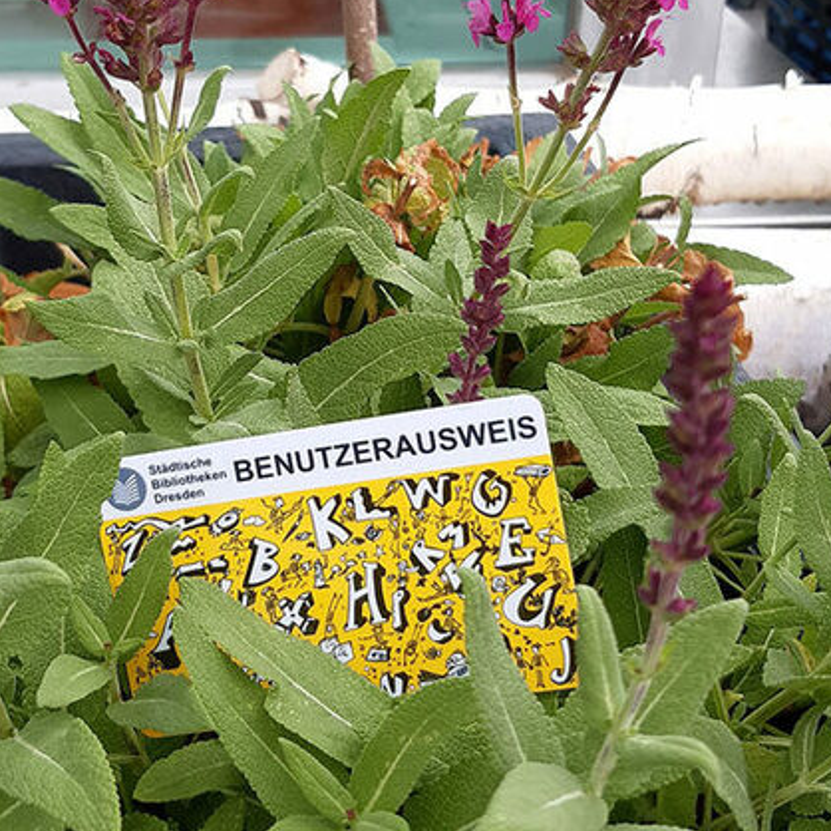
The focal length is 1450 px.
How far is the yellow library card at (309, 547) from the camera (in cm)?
24.5
